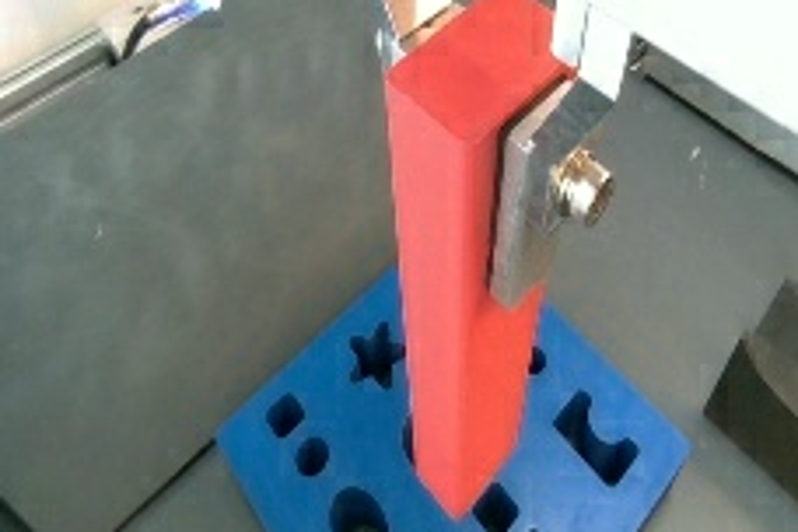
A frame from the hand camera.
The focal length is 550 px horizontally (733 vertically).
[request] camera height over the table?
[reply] It's 37.8 cm up.
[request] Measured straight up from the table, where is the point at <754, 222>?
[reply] Its height is 0.0 cm.
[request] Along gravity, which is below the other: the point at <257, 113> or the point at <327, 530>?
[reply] It's the point at <327, 530>.
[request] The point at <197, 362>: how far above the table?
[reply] Its height is 4.0 cm.
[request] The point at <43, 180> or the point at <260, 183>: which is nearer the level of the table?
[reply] It's the point at <260, 183>.
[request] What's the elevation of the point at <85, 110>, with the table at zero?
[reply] It's 16.2 cm up.
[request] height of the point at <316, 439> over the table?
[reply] Its height is 4.8 cm.
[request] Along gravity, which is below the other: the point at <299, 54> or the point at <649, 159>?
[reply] It's the point at <649, 159>.
